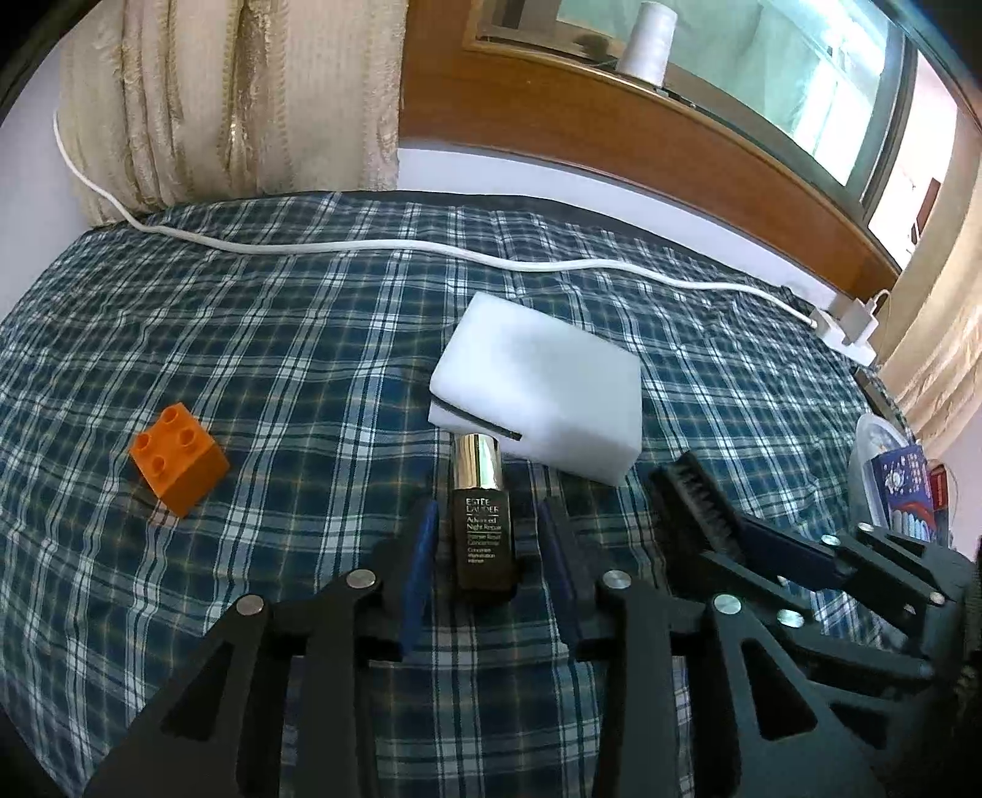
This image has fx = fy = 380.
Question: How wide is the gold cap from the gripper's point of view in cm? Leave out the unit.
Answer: 1.6

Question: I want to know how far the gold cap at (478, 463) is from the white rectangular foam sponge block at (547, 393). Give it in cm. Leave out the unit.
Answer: 3.4

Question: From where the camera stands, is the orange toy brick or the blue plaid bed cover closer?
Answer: orange toy brick

